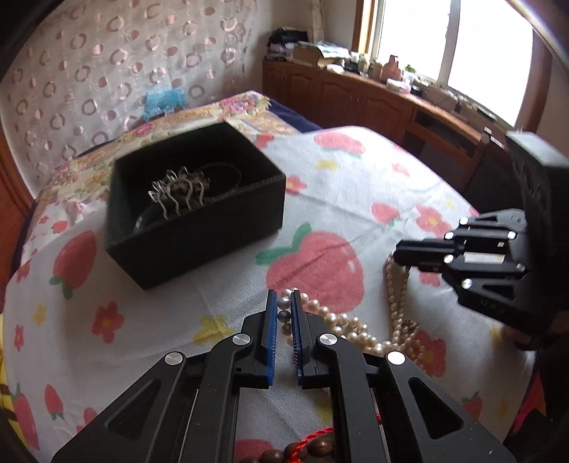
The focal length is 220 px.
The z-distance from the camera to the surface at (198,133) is 195 mm.
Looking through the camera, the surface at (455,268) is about 118 mm away.
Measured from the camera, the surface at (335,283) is 160 mm away.
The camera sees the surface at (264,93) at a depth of 1833 mm.
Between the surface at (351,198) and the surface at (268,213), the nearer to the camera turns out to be the surface at (268,213).
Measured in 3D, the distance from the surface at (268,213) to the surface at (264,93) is 2242 mm.
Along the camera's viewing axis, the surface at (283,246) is 177 mm out.
